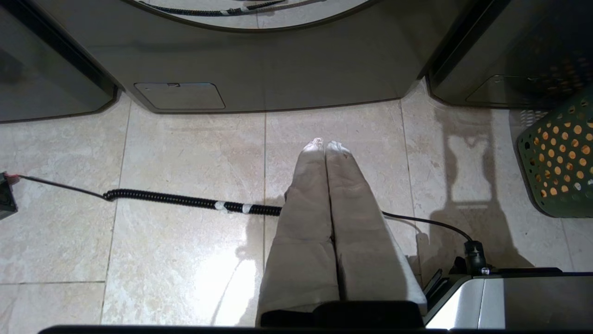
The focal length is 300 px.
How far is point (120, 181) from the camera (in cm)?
68.2
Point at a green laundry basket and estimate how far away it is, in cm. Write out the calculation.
Location: (554, 143)
Edges: (555, 109), (555, 216)
Span in pixels = 216 - 109 = 107 px
True span ≈ 22.6 cm
Depth = focal length * true span / span in pixels = 300 * 22.6 / 107 = 63.4 cm
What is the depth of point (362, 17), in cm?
44.4
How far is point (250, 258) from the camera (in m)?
0.642
